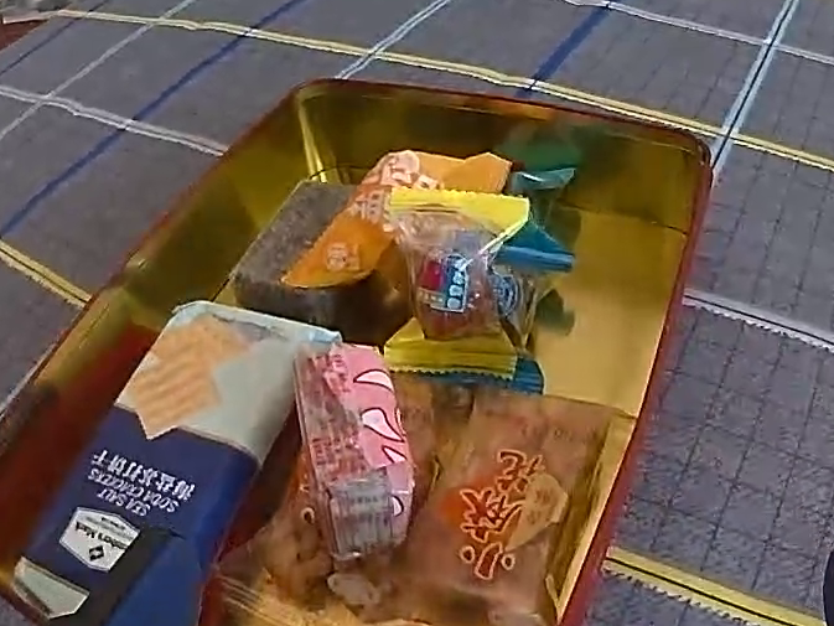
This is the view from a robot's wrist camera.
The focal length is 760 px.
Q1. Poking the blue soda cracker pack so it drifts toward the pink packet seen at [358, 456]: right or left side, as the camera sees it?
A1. Left

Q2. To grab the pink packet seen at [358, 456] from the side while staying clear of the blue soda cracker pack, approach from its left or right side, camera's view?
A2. Right

